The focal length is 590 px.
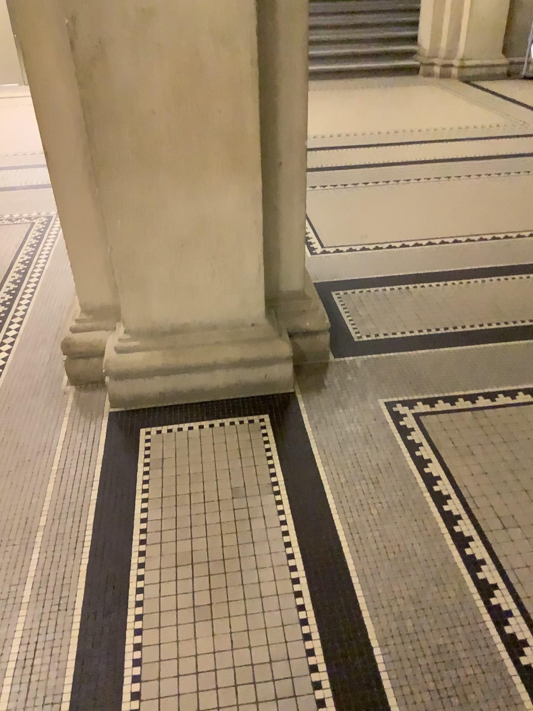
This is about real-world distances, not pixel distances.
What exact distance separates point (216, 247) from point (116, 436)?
773 millimetres

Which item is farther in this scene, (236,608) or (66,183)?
(66,183)

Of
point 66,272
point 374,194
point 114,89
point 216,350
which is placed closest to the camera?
point 114,89

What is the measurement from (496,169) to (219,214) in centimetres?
354

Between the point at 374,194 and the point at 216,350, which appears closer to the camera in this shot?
the point at 216,350

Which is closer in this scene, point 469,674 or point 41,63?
point 469,674

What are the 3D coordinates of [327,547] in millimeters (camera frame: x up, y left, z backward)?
(-573, -179, -1694)

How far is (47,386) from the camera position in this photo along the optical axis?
2.44 metres

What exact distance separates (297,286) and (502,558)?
1.24m

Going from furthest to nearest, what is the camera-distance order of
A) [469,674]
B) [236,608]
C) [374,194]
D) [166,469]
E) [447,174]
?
[447,174], [374,194], [166,469], [236,608], [469,674]

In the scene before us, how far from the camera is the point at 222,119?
1839mm

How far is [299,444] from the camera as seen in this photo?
2.08 metres

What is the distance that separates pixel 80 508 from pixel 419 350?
59.7 inches

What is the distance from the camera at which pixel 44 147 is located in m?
2.02

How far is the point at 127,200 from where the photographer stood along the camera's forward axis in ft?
6.36

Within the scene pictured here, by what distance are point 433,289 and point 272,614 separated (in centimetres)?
201

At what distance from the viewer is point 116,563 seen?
65.9 inches

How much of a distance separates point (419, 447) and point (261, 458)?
21.7 inches

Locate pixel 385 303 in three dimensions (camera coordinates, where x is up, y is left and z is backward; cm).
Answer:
(22, -60, -294)

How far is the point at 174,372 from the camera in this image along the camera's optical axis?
7.33 ft

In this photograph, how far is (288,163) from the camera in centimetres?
213

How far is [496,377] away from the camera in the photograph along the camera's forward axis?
237 cm

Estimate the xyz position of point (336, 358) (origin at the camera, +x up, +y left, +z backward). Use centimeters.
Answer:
(-4, -30, -252)
